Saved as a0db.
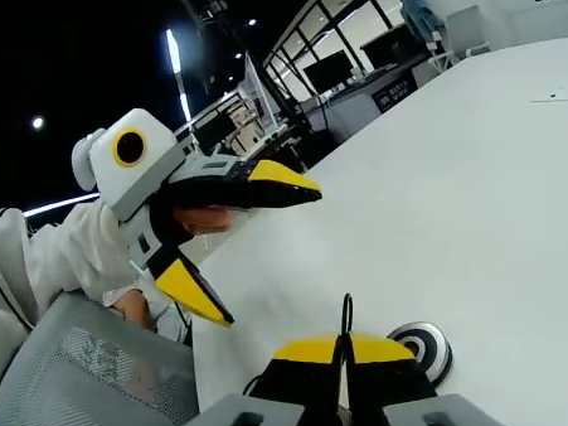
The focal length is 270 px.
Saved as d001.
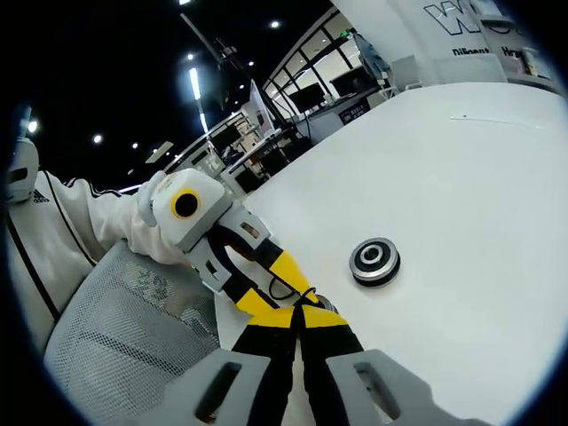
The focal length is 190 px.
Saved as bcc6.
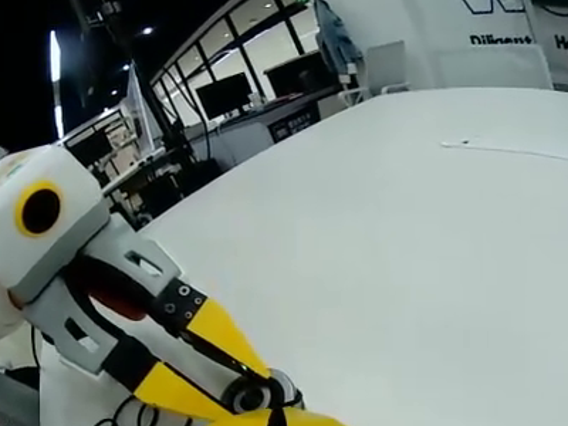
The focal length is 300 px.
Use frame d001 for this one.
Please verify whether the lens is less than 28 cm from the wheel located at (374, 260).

yes

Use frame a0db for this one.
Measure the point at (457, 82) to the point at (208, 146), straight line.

Around 362.2 cm.

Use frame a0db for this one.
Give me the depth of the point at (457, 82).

Estimated at 51.1 cm.

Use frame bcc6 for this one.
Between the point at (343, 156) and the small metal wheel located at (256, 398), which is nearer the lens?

That would be the small metal wheel located at (256, 398).

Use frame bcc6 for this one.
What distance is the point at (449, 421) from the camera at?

The point at (449, 421) sits about 9.2 cm away.

